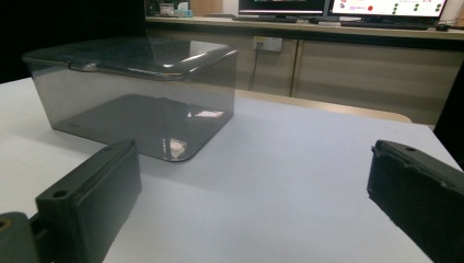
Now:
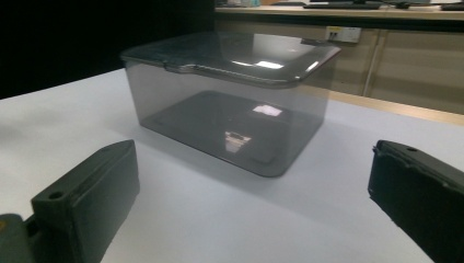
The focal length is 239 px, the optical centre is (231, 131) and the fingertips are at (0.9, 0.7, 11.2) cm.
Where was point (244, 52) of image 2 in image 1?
[150, 52]
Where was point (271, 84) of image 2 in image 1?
[166, 77]
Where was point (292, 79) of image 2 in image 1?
[186, 72]
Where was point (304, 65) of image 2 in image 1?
[201, 61]
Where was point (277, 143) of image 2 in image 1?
[181, 131]
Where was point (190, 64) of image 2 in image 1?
[94, 63]
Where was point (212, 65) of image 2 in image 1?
[115, 63]
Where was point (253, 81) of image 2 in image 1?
[149, 75]
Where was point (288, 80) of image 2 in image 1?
[182, 73]
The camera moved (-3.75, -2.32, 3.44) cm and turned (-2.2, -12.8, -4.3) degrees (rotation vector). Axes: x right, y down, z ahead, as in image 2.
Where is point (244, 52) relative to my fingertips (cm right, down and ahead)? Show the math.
In image 1: (150, 52)
Lens distortion: small
Corrected for the turn = (150, 52) rotated by (2.2, 12.8, 4.3) degrees = (212, 42)
Disparity in x = 212 - 244 = -32 px
Pixels from centre = 212 - 231 = -19 px
Depth = (focal length × move right - pixels from centre × move ahead) / disparity = (239 × (-3.75) - (-19) × 3.44) / (-32) = (-896.25 - (-65.36)) / (-32) = -830.89 / (-32) = 26.0 cm
Right of the camera = (x - centre x) × depth / focal length = (244 - 231) × 26.0 / 239 = 1.4 cm
Down from the camera = (y - centre y) × depth / focal length = (52 - 131) × 26.0 / 239 = -8.6 cm
From the fingertips = (right, down, depth) - fingertips = (1.4, -8.6, 26.0) - (0.9, 0.7, 11.2) = (0.5, -9.3, 14.8) cm
Would the fingertips close on that exact spot? no
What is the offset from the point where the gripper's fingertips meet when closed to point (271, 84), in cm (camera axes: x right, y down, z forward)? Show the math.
In image 1: (166, 77)
Lens distortion: small
Corrected for the turn = (166, 77) rotated by (2.2, 12.8, 4.3) degrees = (225, 67)
Disparity in x = 225 - 271 = -46 px
Pixels from centre = 225 - 231 = -6 px
Depth = (focal length × move right - pixels from centre × move ahead) / disparity = (239 × (-3.75) - (-6) × 3.44) / (-46) = (-896.25 - (-20.64)) / (-46) = -875.61 / (-46) = 19.0 cm
Right of the camera = (x - centre x) × depth / focal length = (271 - 231) × 19.0 / 239 = 3.2 cm
Down from the camera = (y - centre y) × depth / focal length = (84 - 131) × 19.0 / 239 = -3.7 cm
From the fingertips = (right, down, depth) - fingertips = (3.2, -3.7, 19.0) - (0.9, 0.7, 11.2) = (2.3, -4.4, 7.8) cm
Would the fingertips close on that exact spot? no
